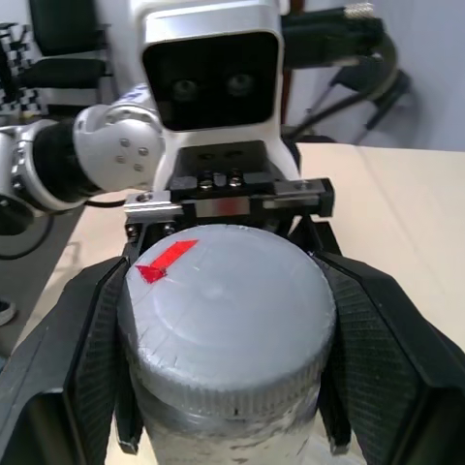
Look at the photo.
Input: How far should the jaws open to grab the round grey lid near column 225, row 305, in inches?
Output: 1.7 in
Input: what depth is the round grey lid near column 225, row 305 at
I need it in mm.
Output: I'd say 77 mm.
